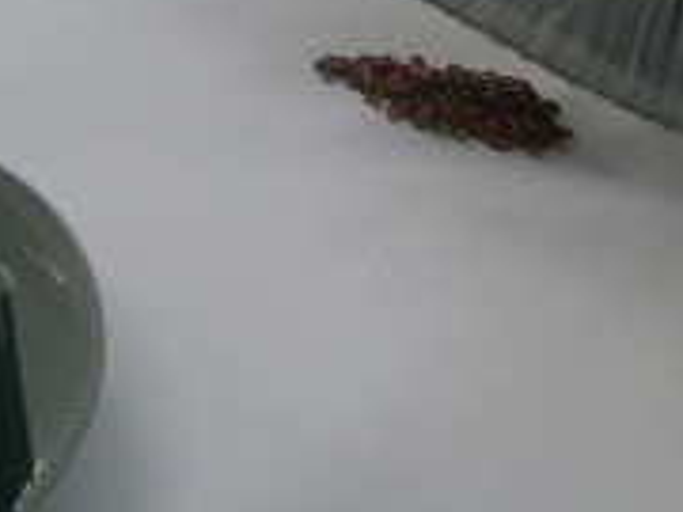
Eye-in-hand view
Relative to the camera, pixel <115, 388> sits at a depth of 8.0 inches.
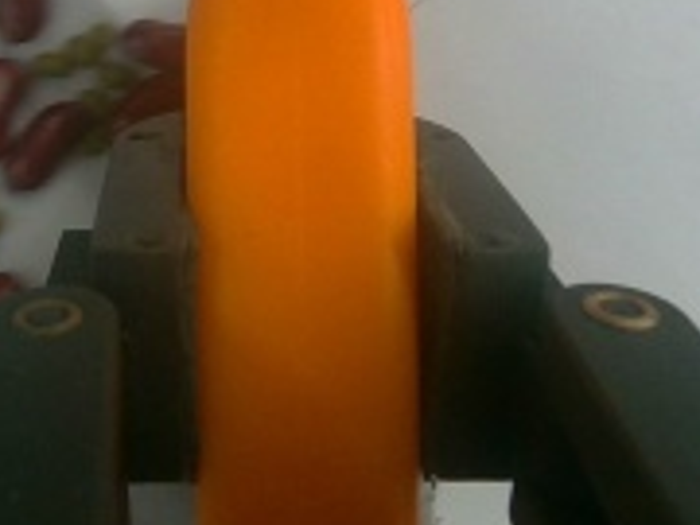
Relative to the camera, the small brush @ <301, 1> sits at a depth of 2.6 inches.
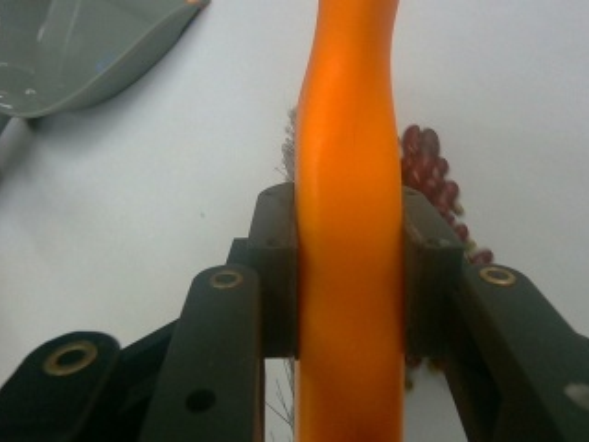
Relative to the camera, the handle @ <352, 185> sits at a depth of 3.3 inches.
